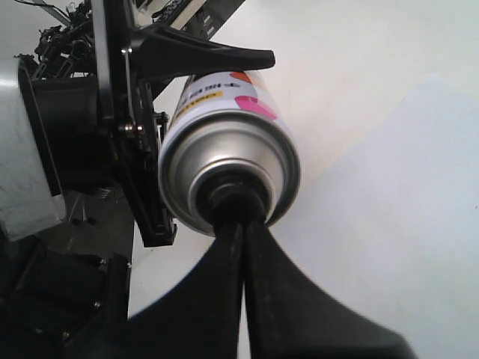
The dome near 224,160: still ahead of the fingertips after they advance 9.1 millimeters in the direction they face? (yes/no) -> Yes
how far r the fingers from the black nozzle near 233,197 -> 0.9 inches
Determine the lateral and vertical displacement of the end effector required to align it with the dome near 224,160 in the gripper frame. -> Left: 0.2 inches and up: 1.1 inches
